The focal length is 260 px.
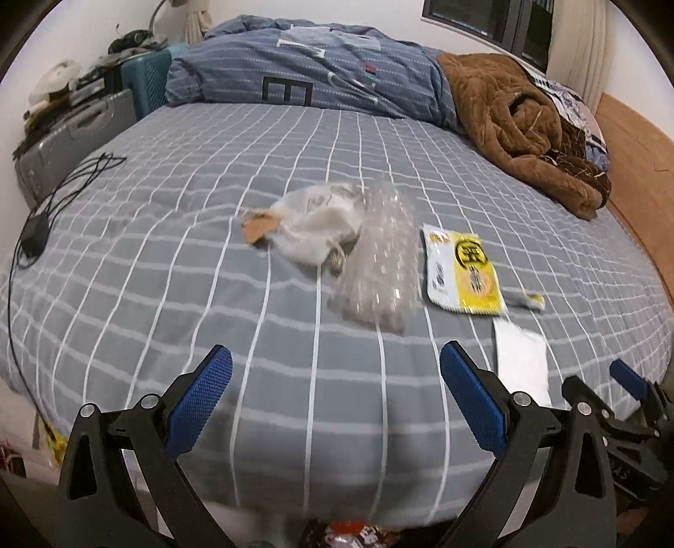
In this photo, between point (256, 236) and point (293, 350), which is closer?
point (293, 350)

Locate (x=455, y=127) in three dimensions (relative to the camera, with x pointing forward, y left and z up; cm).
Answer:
(67.7, -39.3, 48.7)

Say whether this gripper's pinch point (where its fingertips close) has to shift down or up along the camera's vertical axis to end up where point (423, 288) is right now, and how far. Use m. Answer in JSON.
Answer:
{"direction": "up", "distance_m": 0.024}

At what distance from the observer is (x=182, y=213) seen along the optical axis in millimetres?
272

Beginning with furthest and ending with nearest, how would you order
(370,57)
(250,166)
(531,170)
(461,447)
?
(370,57)
(531,170)
(250,166)
(461,447)

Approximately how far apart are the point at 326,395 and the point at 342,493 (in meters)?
0.072

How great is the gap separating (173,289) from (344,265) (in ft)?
0.500

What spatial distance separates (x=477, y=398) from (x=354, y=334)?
0.125 metres

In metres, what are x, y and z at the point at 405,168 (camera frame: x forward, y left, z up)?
(0.414, -0.124, 0.189)

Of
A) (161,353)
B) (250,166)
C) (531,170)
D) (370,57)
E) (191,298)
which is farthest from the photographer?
(370,57)

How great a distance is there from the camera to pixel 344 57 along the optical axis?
0.574 m

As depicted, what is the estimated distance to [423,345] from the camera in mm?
198

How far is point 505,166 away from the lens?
54.6cm

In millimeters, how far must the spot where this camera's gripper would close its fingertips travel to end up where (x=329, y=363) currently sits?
50

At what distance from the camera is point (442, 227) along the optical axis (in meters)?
0.303

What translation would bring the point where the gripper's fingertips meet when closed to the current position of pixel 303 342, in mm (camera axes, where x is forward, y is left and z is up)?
(52, 22, -12)

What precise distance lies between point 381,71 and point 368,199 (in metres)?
0.657

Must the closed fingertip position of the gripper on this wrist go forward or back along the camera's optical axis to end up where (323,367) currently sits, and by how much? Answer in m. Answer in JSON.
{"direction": "forward", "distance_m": 0.041}

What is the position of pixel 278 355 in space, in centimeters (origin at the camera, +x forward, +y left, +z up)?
(17.4, 4.0, -5.5)

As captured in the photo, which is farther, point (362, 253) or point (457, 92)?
point (457, 92)

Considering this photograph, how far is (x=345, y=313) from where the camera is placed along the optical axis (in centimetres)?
20.5

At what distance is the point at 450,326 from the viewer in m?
0.215

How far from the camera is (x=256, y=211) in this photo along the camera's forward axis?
24.6cm

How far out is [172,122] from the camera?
520 mm

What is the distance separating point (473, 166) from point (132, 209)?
2.221 ft

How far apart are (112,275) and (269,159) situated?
0.283m

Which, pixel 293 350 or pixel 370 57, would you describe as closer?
pixel 293 350
